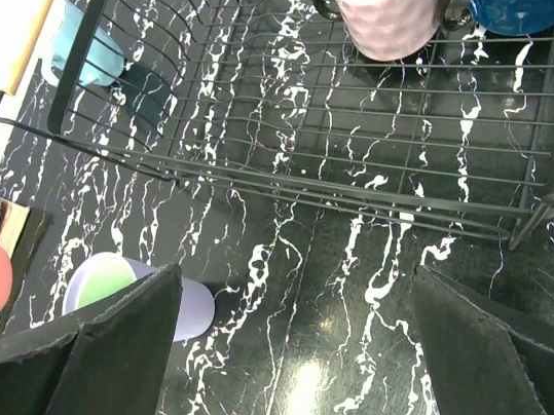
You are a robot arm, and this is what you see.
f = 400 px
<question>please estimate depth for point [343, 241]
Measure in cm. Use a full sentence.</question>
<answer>Point [343, 241] sits 39.1 centimeters from the camera.</answer>
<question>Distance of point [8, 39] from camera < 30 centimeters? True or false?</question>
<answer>false</answer>
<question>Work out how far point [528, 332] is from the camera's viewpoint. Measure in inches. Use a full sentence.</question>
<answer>From where the picture was taken, point [528, 332] is about 3.2 inches away.</answer>
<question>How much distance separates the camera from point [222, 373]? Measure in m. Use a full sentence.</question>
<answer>The distance between the lens and point [222, 373] is 0.412 meters.</answer>
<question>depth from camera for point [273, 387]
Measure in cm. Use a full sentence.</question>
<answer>Point [273, 387] appears at a camera distance of 38.4 centimeters.</answer>
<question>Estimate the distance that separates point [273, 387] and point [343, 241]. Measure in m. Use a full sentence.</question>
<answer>distance from point [273, 387] to point [343, 241] is roughly 0.157 meters</answer>
